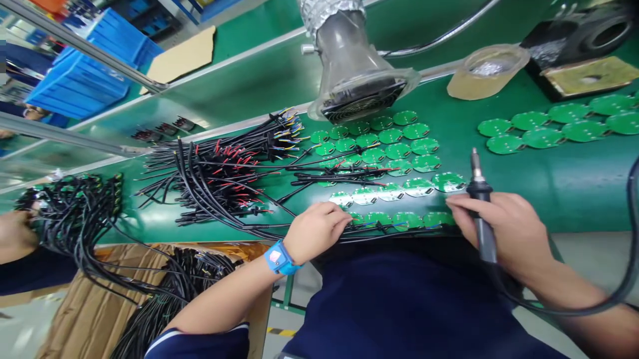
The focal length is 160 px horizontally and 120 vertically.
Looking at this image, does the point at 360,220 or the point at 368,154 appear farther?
the point at 368,154

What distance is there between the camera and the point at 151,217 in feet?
1.843

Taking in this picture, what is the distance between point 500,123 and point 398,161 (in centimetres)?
17.3

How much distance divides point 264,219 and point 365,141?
312mm

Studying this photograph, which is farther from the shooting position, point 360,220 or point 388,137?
point 388,137

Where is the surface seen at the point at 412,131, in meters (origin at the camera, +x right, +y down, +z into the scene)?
(0.171, -0.130, 0.298)

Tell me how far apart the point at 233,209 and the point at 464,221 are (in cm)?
40.8

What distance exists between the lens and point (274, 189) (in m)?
0.361

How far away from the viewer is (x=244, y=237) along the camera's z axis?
0.504 metres

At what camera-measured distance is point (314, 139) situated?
14.11 inches

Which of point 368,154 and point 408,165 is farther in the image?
point 368,154

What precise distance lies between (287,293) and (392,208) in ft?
3.431

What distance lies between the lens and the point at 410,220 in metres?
0.252

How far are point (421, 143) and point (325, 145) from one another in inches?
7.31

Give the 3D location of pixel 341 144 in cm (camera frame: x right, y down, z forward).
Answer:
(4.0, -10.8, 33.5)

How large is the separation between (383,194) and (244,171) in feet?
0.988

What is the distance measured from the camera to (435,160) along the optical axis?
27.0cm

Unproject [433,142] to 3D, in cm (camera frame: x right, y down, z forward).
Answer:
(19.9, -9.5, 28.1)

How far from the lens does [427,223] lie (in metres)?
0.245

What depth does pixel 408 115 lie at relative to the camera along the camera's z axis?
0.308 m

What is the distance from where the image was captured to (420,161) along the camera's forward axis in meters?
0.277
